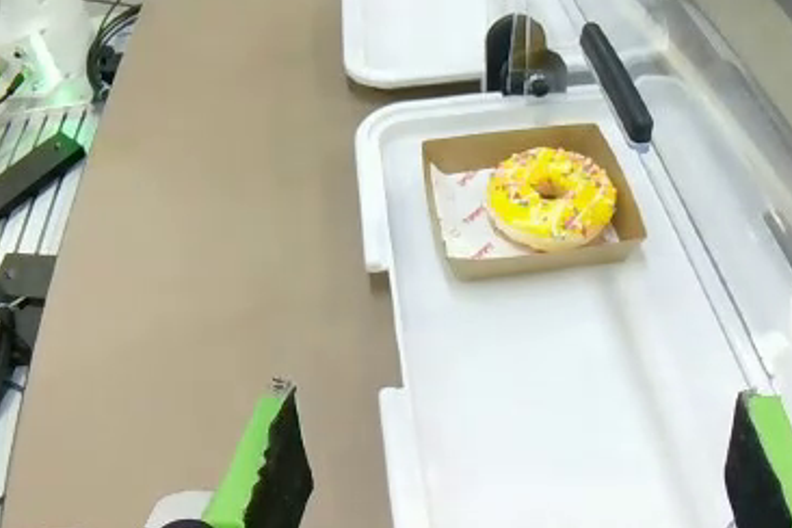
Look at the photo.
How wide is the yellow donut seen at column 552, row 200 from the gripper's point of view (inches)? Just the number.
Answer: 3.6
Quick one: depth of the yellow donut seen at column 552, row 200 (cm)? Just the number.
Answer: 57.0
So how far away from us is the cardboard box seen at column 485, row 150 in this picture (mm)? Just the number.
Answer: 617
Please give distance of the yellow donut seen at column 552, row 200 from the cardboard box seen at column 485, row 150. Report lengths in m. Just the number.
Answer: 0.078
